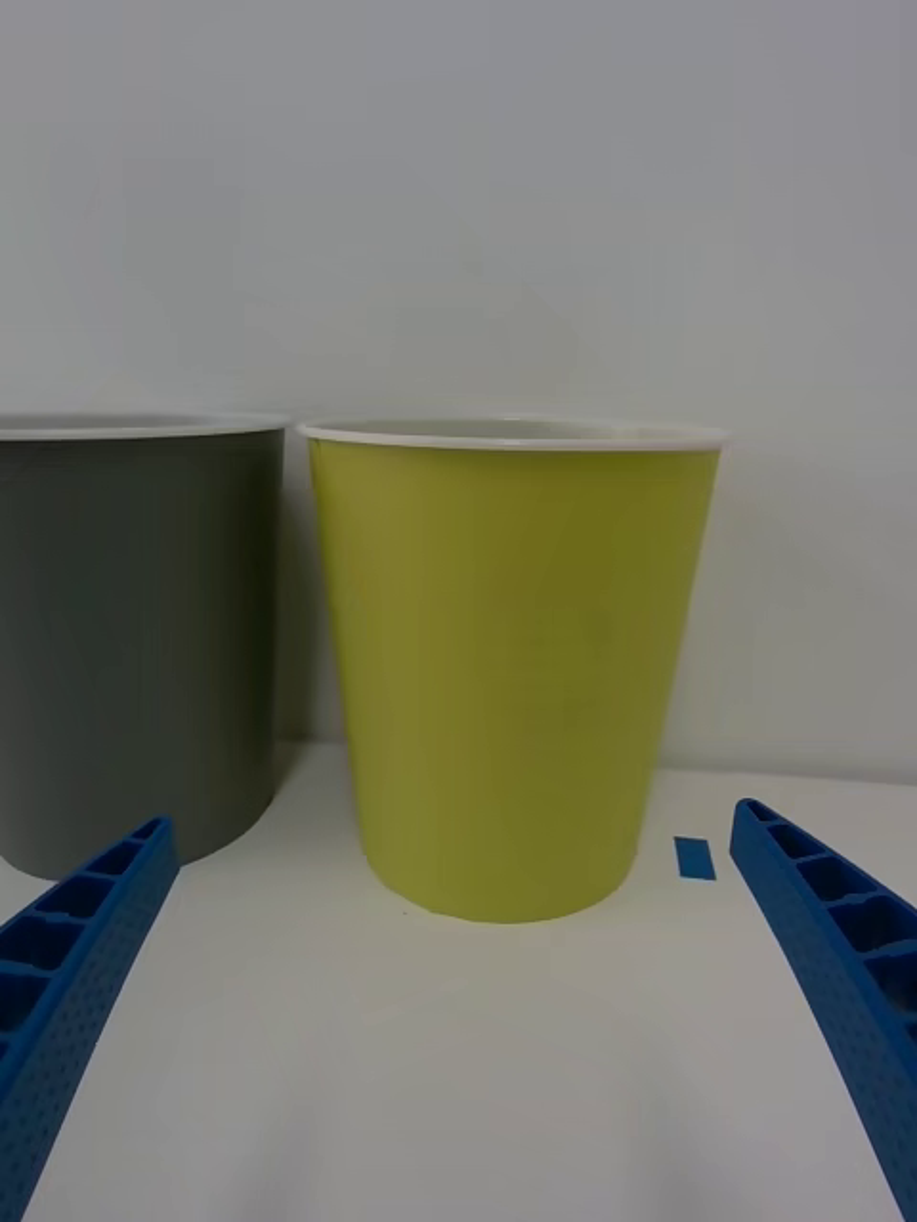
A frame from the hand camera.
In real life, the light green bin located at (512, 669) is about 0.278m long.
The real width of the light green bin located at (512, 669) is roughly 0.162m.
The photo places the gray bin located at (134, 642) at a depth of 0.347m.
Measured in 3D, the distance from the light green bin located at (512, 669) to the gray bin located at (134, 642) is 0.176m.
